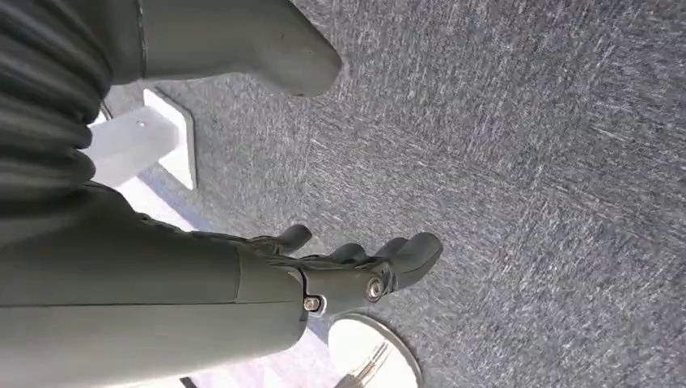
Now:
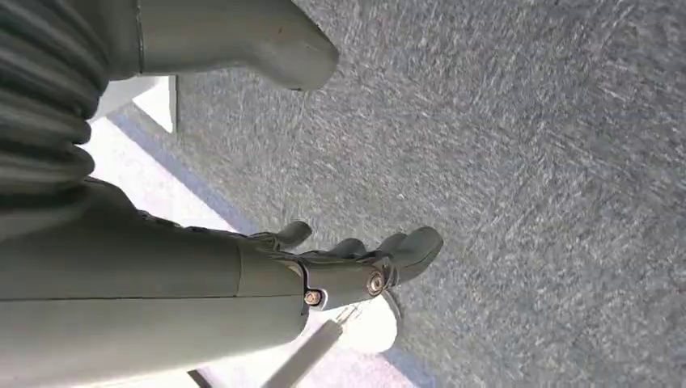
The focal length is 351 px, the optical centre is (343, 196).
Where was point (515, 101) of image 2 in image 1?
[509, 146]
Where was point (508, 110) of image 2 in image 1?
[503, 155]
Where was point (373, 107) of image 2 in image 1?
[371, 158]
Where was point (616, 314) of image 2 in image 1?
[658, 374]
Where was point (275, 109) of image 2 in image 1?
[281, 164]
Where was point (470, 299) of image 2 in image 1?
[491, 354]
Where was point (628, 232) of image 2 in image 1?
[653, 280]
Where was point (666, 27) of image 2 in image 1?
[653, 64]
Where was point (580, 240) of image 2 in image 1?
[601, 290]
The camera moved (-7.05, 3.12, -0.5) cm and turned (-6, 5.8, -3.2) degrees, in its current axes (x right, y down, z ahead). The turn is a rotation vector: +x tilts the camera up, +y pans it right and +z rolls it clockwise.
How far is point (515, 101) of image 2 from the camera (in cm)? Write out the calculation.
Same point in image 1: (509, 146)
Lens distortion: small
Without the rotation = (509, 146) rotated by (6, -5.8, 3.2) degrees = (473, 119)
Parallax in x = 473 − 515 = -42 px
Pixels from centre = 473 − 343 = 130 px
Depth = (focal length × move right − pixels from centre × move ahead) ÷ parallax = (351 × (-7.05) − 130 × (-0.5)) ÷ (-42) = (-2474.55 − (-65)) ÷ (-42) = -2409.55 ÷ (-42) = 57.4 cm
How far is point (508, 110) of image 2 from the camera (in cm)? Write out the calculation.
Same point in image 1: (503, 155)
Lens distortion: small
Without the rotation = (503, 155) rotated by (6, -5.8, 3.2) degrees = (467, 127)
Parallax in x = 467 − 508 = -41 px
Pixels from centre = 467 − 343 = 124 px
Depth = (focal length × move right − pixels from centre × move ahead) ÷ parallax = (351 × (-7.05) − 124 × (-0.5)) ÷ (-41) = (-2474.55 − (-62)) ÷ (-41) = -2412.55 ÷ (-41) = 58.8 cm
